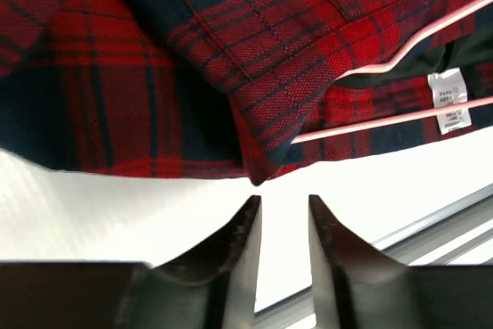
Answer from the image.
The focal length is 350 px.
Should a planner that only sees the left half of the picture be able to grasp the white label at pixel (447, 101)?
no
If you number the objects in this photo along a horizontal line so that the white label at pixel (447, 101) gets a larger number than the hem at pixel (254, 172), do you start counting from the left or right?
left
